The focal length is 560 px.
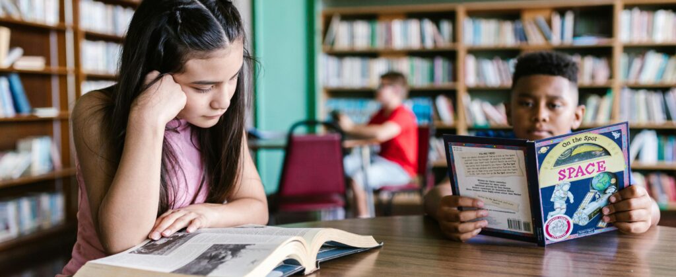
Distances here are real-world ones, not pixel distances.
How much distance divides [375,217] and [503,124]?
3.83 meters

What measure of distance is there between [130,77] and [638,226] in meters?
0.99

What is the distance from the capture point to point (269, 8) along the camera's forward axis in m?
5.09

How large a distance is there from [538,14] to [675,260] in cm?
422

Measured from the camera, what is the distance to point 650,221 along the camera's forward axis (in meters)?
1.09

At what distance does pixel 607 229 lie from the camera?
1.06 metres

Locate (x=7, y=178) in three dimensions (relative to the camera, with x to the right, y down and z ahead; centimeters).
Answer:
(-209, 26, 352)

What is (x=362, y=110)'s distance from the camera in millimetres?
5125

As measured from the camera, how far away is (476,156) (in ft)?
3.27

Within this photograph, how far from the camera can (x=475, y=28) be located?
190 inches

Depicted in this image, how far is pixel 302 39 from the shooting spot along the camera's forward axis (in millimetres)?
5195

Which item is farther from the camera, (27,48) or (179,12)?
(27,48)

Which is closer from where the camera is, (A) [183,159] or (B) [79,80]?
(A) [183,159]

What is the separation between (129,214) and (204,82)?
0.26 metres

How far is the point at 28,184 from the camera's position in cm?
397

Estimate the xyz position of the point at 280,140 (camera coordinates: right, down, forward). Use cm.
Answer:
(-34, 1, 332)

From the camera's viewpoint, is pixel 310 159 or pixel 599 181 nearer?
pixel 599 181

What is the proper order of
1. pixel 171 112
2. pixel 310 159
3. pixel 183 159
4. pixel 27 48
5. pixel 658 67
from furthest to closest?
1. pixel 658 67
2. pixel 27 48
3. pixel 310 159
4. pixel 183 159
5. pixel 171 112

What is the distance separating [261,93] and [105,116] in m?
3.98

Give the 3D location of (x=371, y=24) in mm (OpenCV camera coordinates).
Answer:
(301, -1024, 5016)

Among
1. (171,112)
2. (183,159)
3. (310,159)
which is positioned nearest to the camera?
(171,112)

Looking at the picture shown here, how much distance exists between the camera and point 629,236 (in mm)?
1079

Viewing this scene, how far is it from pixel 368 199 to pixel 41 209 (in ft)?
7.31
